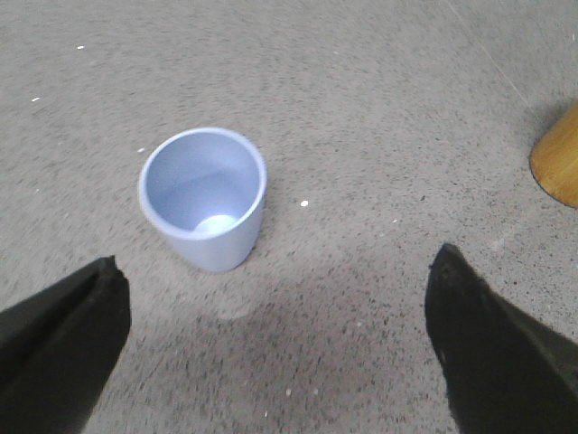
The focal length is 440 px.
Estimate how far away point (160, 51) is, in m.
0.476
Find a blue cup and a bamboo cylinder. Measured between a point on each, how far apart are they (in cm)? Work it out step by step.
Blue cup: at (203, 180), depth ≈ 33.9 cm
Bamboo cylinder: at (554, 154), depth ≈ 38.2 cm
Difference in the image plane ≈ 29.4 cm
Depth difference = 38.2 − 33.9 = 4.3 cm
Straight-line distance = √(difference in the image plane² + depth difference²) = √(29.4² + 4.3²) = 29.7 cm
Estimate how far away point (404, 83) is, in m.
0.465
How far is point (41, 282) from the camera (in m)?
0.352
